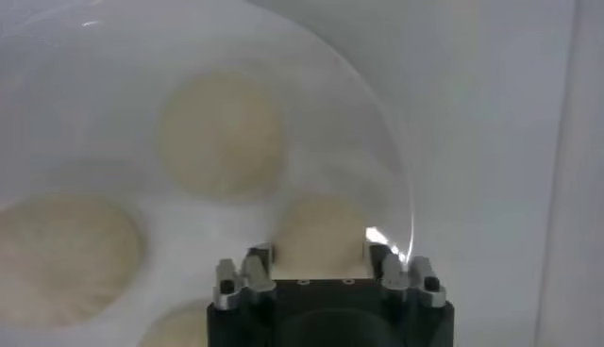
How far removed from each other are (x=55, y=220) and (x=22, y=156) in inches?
1.64

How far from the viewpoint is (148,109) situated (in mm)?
196

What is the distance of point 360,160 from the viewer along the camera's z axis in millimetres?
222

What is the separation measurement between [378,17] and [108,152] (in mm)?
206

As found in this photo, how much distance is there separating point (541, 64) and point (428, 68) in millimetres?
108

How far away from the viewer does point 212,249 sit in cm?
21.5

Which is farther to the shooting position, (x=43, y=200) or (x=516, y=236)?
(x=516, y=236)

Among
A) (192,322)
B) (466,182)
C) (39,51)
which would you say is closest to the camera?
(39,51)

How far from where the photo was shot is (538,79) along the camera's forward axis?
0.852 feet

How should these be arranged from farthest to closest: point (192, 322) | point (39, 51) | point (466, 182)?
point (466, 182), point (192, 322), point (39, 51)

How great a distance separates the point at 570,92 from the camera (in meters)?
0.268

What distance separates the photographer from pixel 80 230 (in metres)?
0.191

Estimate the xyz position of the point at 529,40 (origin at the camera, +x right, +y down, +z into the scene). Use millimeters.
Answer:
(187, -112, 254)

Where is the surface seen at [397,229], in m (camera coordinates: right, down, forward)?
(0.071, 0.042, 0.237)

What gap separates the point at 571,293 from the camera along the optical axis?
272 millimetres

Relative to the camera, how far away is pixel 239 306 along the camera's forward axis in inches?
5.58

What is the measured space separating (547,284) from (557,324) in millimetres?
37

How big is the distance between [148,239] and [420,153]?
20.6 centimetres

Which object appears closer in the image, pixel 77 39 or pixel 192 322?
pixel 77 39

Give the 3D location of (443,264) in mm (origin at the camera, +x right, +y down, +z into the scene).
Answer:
(113, 73, 252)

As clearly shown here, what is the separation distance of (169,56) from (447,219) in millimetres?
236

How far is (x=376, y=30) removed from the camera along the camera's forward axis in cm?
22.4

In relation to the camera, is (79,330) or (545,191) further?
(545,191)
